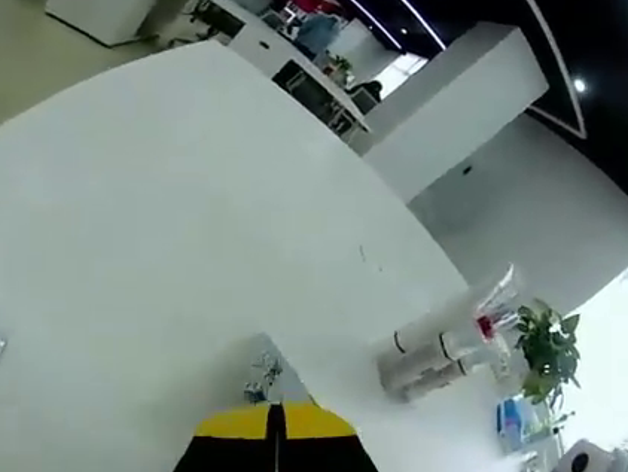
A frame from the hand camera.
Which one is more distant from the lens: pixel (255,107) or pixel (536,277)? pixel (536,277)
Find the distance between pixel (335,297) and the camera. 33.7cm
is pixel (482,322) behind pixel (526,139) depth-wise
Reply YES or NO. NO
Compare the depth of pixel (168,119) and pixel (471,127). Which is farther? pixel (471,127)
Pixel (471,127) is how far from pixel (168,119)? 272.6cm
